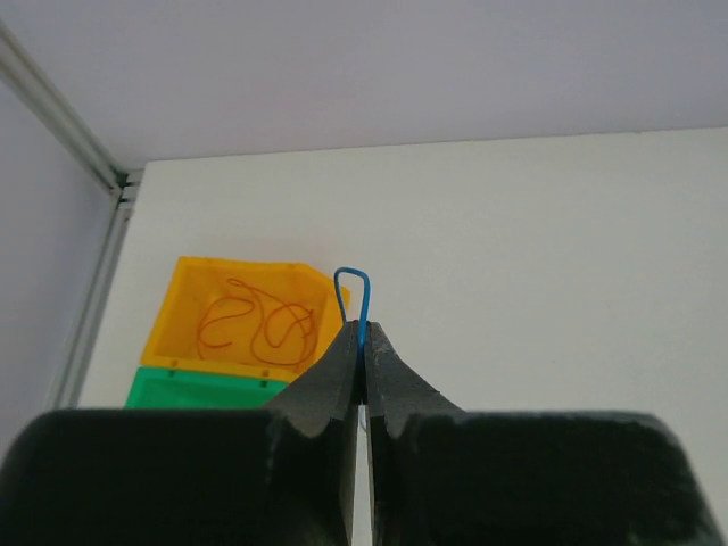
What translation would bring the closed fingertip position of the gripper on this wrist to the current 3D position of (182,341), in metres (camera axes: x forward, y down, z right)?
(0.323, 0.047, -0.187)

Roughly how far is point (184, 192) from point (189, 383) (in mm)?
310

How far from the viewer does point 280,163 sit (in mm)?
623

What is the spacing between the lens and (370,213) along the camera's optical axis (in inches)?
22.42

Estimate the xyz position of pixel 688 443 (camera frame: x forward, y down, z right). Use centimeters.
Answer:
(41.7, 15.4, 31.4)

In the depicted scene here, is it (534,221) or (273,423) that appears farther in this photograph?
(534,221)

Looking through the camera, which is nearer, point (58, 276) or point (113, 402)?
point (113, 402)

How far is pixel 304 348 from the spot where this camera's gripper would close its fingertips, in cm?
34.0

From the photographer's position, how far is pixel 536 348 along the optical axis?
0.470 metres

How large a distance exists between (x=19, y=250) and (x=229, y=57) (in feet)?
1.073

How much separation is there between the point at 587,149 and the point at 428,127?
216mm

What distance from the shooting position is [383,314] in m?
0.504

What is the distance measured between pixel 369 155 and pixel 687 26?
382mm

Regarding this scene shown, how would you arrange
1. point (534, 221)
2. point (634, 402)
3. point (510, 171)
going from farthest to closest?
1. point (510, 171)
2. point (534, 221)
3. point (634, 402)

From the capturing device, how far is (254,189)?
1.990 feet

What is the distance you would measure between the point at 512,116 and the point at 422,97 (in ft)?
0.409

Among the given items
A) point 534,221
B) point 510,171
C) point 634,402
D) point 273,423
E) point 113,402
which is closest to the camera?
point 273,423

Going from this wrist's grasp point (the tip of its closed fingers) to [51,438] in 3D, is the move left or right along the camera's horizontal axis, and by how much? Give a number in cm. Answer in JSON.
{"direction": "left", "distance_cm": 2.1}

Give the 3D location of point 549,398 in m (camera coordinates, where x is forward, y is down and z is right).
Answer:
(0.446, 0.118, 0.191)

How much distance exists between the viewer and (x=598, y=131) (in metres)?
0.598

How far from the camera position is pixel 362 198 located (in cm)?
58.1

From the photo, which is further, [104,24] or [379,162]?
[379,162]

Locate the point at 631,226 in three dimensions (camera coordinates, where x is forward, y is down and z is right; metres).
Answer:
(0.529, -0.066, 0.327)

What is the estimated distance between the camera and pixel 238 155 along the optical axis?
25.14 inches

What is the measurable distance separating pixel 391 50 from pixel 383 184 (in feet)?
0.534

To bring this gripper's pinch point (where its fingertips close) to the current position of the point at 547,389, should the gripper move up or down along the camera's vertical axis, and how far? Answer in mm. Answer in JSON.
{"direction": "down", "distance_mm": 93}

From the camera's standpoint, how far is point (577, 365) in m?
0.458
